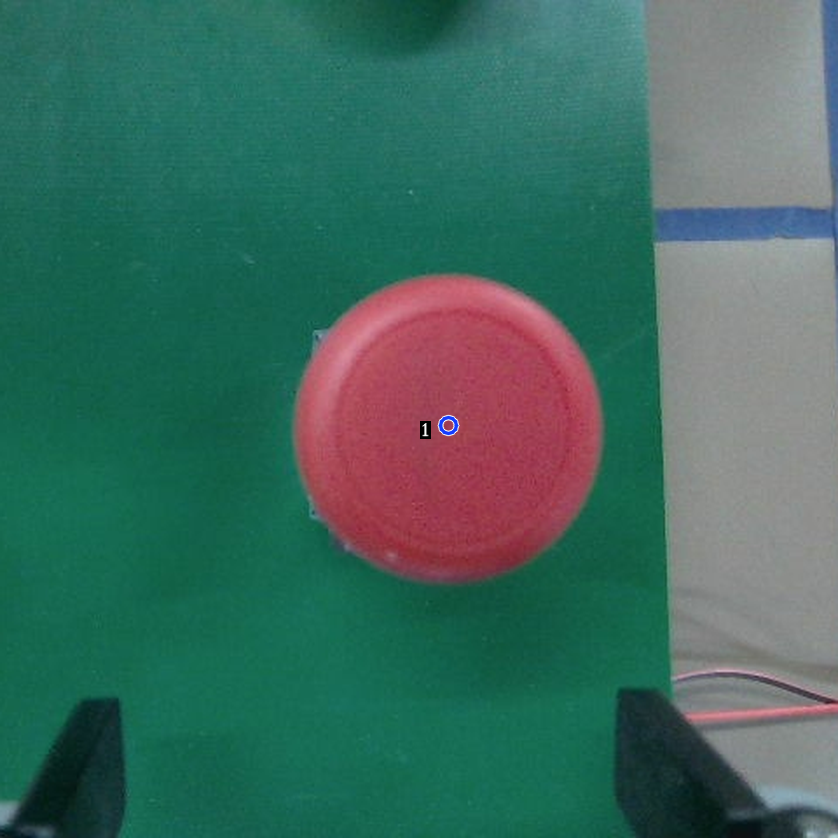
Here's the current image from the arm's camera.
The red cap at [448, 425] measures 57 mm across.
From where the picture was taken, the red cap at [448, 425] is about 144 mm away.
